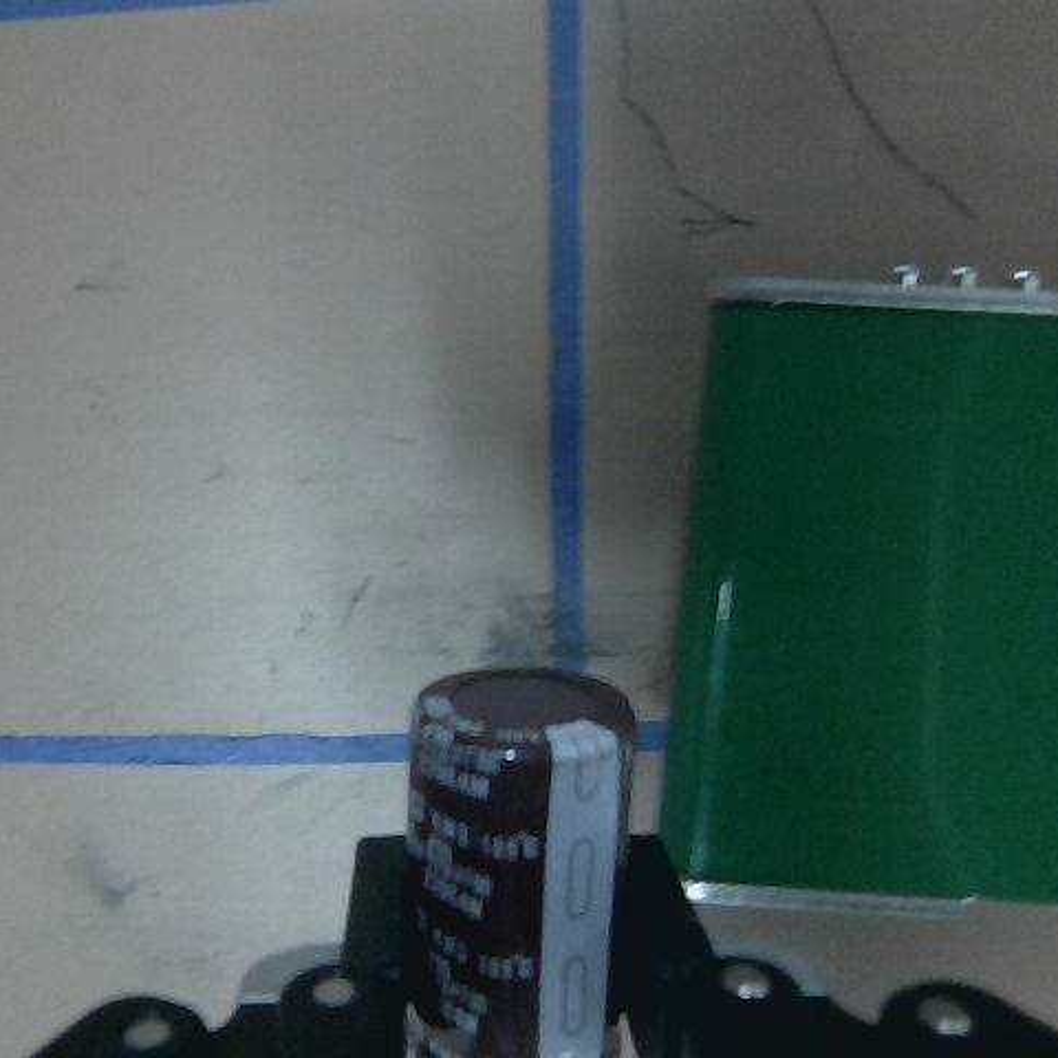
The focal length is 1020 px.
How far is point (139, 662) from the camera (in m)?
0.35
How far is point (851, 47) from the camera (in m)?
0.30
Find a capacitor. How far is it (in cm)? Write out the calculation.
Pixel: (521, 750)
Edge pixels: (411, 864), (622, 864)
Size in the image = 622 - 411 = 211 px
Actual size ~ 2.9 cm
Depth = focal length * actual size / size in the image = 1020 * 2.9 / 211 = 14.0 cm
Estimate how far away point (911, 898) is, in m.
0.27
